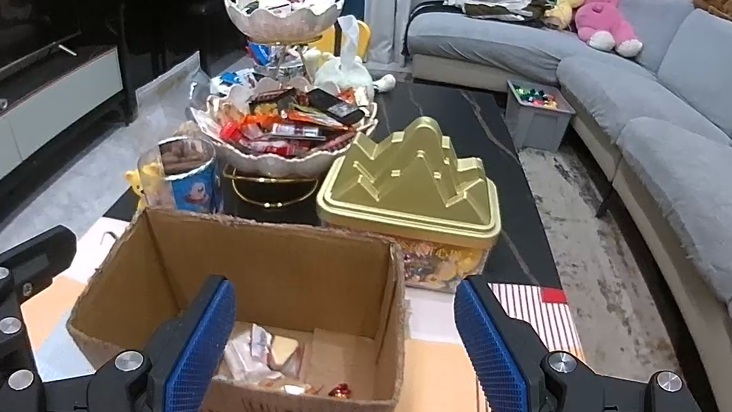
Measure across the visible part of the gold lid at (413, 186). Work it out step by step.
Real span ≈ 12.8 cm
Edge pixels: (404, 236), (426, 117)
Span in the image = √((426 - 404)² + (236 - 117)²) = 121 px
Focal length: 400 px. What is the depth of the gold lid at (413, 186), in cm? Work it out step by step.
Distance from the camera = focal length · real span / span in the image = 400 · 12.8 / 121 = 42.3 cm
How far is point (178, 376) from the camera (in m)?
0.073
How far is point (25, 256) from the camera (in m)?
0.106
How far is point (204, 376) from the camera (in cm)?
8.7
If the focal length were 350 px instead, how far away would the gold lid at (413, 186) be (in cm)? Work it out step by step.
Distance from the camera = focal length · real span / span in the image = 350 · 12.8 / 121 = 37.0 cm
